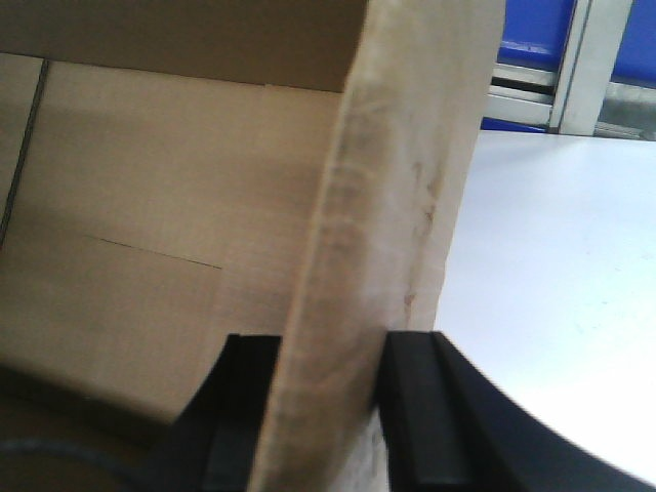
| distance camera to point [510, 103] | 31.3 inches. |
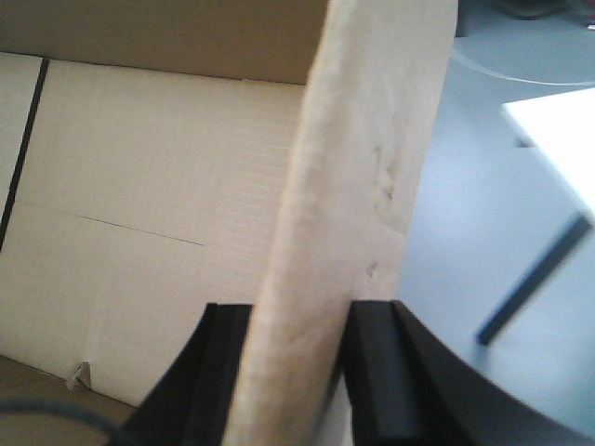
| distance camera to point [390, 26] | 4.5 inches. |
